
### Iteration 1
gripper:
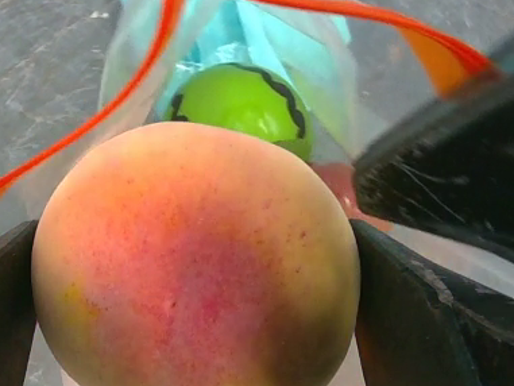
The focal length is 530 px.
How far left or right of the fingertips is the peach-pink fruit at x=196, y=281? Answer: Right 0.1cm.

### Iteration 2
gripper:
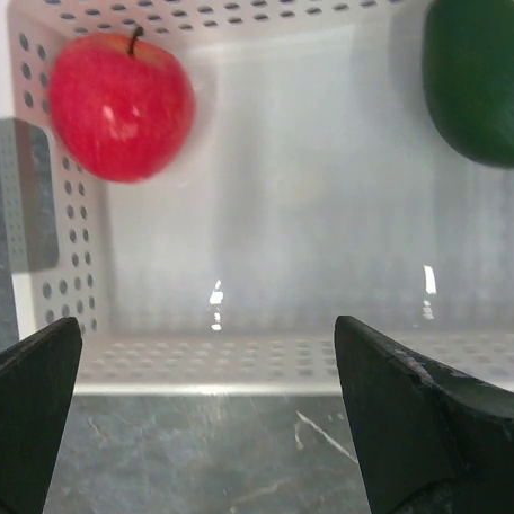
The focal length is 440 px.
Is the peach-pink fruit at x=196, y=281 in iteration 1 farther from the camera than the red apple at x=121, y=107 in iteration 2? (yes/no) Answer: No.
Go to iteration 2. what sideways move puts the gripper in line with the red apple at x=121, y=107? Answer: Left 4.2cm.
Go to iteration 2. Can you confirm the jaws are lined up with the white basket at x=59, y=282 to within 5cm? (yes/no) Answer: No.
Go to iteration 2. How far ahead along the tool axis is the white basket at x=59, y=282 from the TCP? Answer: About 7.6cm.
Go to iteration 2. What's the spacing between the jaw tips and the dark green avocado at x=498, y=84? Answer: About 18.2cm.
